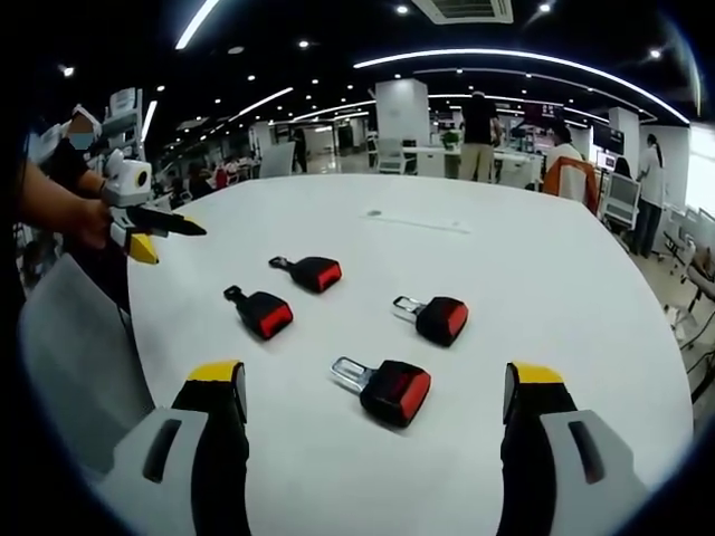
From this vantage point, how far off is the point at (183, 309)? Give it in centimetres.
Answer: The point at (183, 309) sits about 30.8 centimetres away.
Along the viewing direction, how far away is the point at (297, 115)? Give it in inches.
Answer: It's 221.8 inches away.
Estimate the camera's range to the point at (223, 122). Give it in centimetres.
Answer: Maybe 479.9 centimetres.
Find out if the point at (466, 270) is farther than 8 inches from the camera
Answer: yes
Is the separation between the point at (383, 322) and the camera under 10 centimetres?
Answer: no
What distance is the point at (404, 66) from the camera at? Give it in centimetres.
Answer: Approximately 372.4 centimetres.
